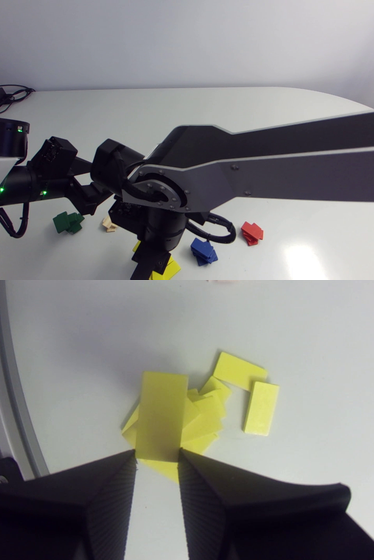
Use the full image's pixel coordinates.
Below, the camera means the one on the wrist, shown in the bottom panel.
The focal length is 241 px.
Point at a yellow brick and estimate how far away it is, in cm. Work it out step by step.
Position in the image: (161, 414)
Edges: (155, 460), (166, 373)
Span in the image = sqrt((166 - 155)^2 + (460 - 373)^2) = 88 px
Physical span ≈ 4.8 cm
Distance = focal length * physical span / span in the image = 241 * 4.8 / 88 = 13.1 cm
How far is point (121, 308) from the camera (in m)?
0.195
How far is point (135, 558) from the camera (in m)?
0.191
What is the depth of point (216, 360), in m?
0.188
